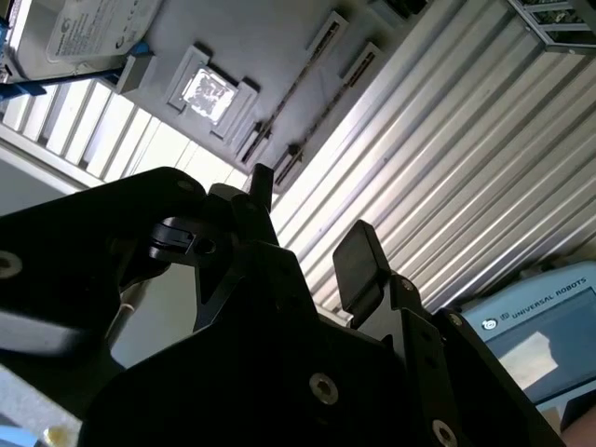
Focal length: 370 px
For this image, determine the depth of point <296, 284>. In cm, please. Maybe 8 centimetres.
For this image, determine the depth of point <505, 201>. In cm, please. Maybe 38 centimetres.
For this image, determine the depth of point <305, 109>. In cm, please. Maybe 33 centimetres.
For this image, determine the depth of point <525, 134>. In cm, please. Maybe 34 centimetres.
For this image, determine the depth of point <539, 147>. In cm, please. Maybe 35 centimetres.
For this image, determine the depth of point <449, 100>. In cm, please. Maybe 33 centimetres.
